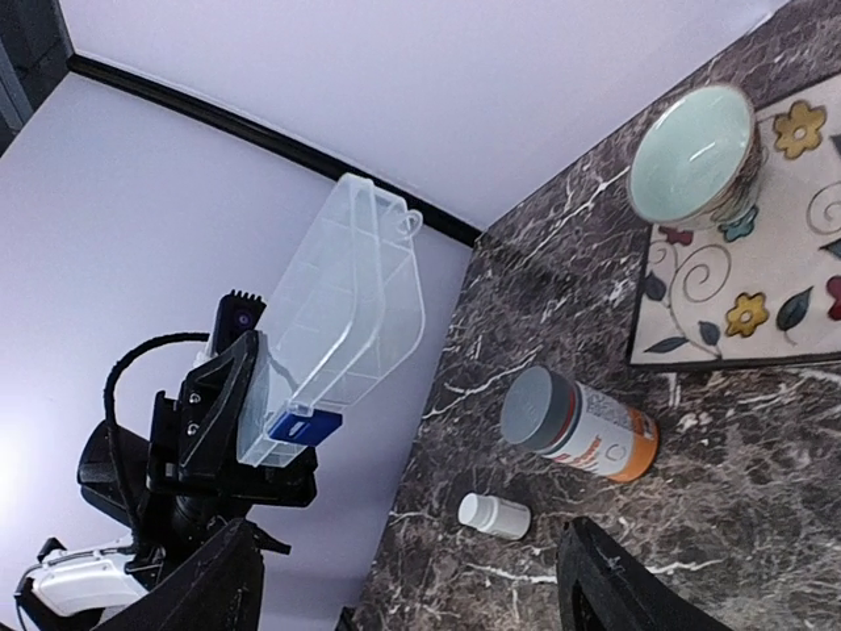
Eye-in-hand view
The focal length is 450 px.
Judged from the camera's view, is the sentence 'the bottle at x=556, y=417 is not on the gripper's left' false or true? true
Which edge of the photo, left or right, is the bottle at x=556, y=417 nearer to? right
